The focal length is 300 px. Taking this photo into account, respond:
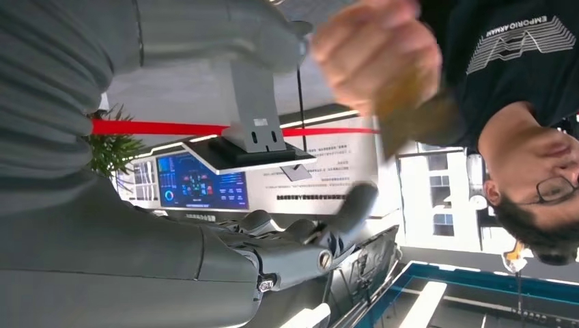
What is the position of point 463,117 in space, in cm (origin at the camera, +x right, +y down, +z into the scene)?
(41.3, -11.9, 68.8)

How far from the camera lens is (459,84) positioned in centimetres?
66.5

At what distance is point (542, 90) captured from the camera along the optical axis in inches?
24.81

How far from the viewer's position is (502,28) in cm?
61.3

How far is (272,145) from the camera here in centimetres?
125.6

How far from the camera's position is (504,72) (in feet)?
2.083

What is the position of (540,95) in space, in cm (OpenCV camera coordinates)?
(54.7, -15.8, 63.3)

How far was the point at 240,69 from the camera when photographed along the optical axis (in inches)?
48.35

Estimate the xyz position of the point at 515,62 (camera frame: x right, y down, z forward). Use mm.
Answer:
(489, -228, 627)

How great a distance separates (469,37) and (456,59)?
0.157 ft

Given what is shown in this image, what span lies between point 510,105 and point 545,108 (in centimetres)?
7.1

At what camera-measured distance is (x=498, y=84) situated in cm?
64.2

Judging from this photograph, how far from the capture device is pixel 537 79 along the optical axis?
2.059 ft

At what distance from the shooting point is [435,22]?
66.1cm
